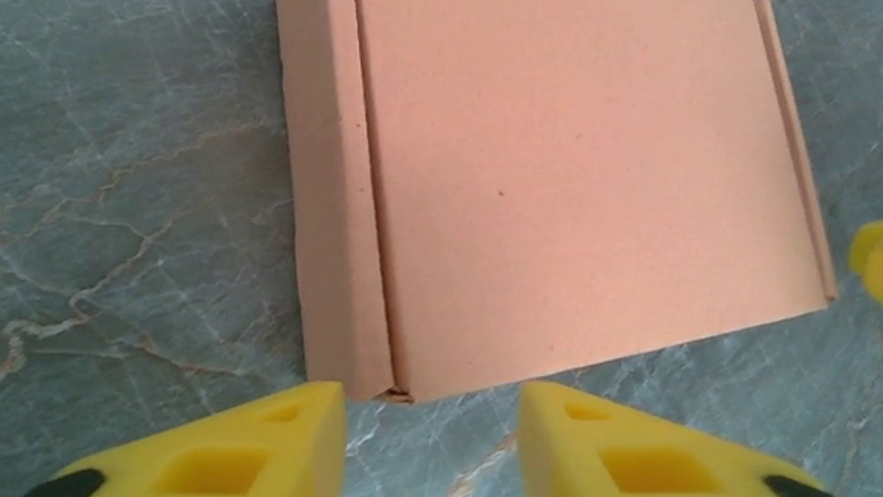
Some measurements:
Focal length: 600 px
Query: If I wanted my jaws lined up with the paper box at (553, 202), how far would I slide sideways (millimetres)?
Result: The lateral shift required before the jaws line up with the paper box at (553, 202) is 27 mm right.
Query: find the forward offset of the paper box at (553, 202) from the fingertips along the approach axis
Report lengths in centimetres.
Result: Projected onto the approach axis, the distance from the fingertips to the paper box at (553, 202) comes to 5.0 cm.
